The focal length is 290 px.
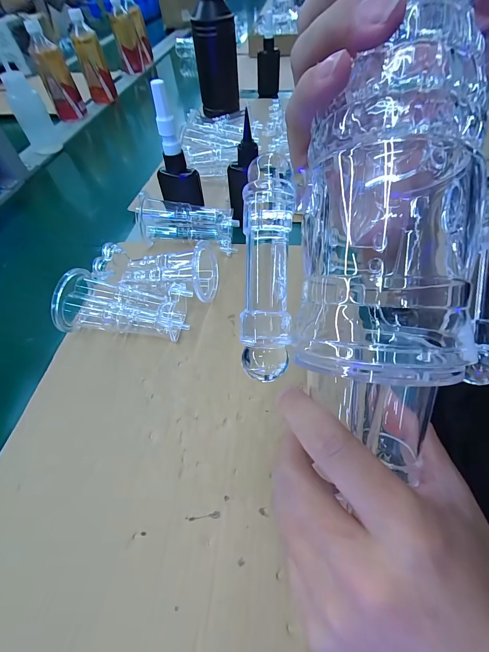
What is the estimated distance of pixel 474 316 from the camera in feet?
0.471

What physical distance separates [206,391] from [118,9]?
1254mm

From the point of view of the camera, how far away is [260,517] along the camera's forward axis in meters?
0.226

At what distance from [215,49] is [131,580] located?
86.2cm

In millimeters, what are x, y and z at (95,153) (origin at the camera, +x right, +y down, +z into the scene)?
(-429, -497, 848)

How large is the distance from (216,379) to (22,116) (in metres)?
0.738

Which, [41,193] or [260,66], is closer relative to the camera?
[41,193]

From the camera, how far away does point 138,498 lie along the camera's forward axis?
9.34 inches

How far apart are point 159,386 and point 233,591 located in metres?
0.172

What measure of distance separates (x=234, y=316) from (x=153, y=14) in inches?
88.33

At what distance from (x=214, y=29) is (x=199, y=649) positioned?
87.3 cm

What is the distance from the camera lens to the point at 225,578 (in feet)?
0.677

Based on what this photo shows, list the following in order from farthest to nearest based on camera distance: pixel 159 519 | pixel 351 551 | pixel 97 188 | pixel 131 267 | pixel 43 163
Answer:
pixel 97 188 > pixel 43 163 > pixel 131 267 > pixel 159 519 > pixel 351 551

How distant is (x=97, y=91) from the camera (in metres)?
0.831

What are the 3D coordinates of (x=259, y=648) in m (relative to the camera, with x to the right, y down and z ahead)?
(0.009, 0.205, 0.187)

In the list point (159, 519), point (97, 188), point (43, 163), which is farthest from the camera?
point (97, 188)

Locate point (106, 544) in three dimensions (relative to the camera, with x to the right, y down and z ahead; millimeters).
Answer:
(-104, 165, 221)

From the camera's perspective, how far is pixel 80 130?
2.461ft

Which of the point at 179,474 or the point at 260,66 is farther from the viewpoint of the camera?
the point at 260,66

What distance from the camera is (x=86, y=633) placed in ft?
0.641

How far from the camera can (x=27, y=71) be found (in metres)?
1.084

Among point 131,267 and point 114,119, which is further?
point 114,119

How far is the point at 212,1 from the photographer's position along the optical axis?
551mm
